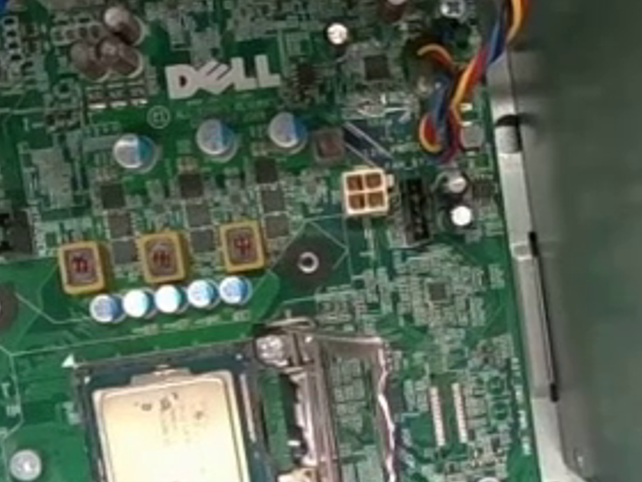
From the lens, the cpu at 173,441 is about 8.5 in away.
The distance of the cpu at 173,441 from the green motherboard at 44,72 is about 3.6 in.
The camera is separated from the green motherboard at 44,72 by 8.9 in.
The distance from the surface at 253,184 to the surface at 432,200 is 1.7 in.
